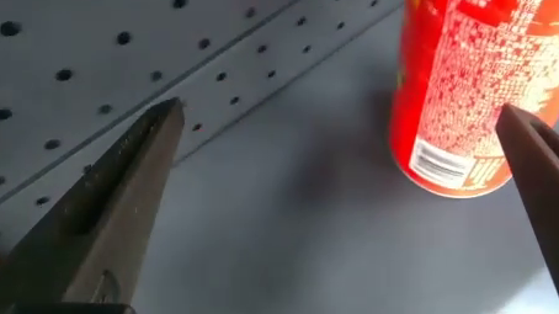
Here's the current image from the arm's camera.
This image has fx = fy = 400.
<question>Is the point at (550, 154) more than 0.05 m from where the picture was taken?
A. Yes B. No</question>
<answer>A. Yes</answer>
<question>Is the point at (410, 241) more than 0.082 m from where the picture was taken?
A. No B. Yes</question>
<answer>B. Yes</answer>
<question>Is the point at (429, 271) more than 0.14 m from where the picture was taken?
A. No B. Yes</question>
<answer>B. Yes</answer>
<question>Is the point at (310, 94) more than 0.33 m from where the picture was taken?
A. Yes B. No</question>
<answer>B. No</answer>
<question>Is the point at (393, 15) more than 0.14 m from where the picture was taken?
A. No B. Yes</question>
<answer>B. Yes</answer>
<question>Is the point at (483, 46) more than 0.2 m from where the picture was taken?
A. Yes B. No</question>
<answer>B. No</answer>
